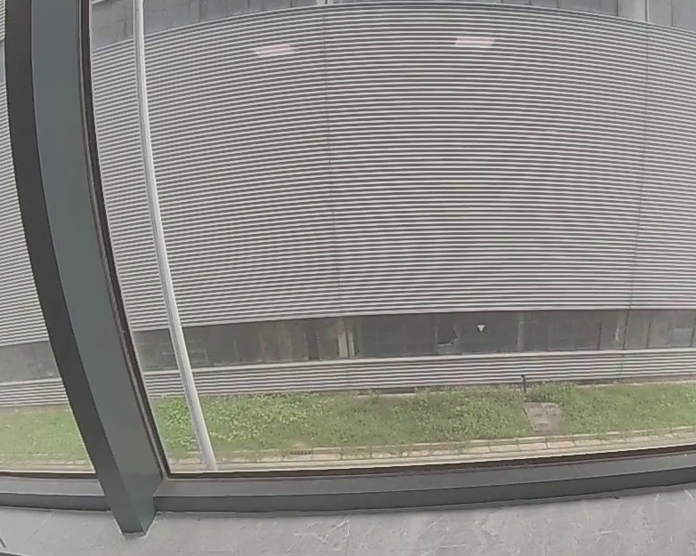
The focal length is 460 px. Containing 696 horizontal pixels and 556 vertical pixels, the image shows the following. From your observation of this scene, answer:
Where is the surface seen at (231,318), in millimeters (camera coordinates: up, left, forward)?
(-77, 237, 953)

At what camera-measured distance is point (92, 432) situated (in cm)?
85.9

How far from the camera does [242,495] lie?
95.1 cm

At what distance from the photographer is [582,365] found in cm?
89.9

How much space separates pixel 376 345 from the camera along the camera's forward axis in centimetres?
93.5

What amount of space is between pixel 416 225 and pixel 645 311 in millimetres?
522

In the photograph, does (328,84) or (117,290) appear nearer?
(328,84)

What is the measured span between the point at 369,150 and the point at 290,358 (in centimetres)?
43.6

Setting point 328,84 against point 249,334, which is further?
point 249,334

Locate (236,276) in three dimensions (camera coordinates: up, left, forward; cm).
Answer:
(0.7, 22.0, 93.5)

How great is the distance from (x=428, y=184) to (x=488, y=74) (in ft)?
0.757

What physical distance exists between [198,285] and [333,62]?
0.492m

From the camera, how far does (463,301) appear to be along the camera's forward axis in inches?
35.40

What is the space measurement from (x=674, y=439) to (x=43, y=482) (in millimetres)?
1642

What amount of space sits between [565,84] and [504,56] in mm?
125

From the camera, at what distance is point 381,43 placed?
0.822 m

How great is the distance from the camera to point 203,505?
96.5cm

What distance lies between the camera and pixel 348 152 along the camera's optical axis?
86.7 centimetres

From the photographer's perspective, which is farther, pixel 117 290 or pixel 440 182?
pixel 117 290

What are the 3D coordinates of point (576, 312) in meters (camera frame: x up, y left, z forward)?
(-0.058, -0.465, 0.880)

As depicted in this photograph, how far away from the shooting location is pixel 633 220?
0.830 metres
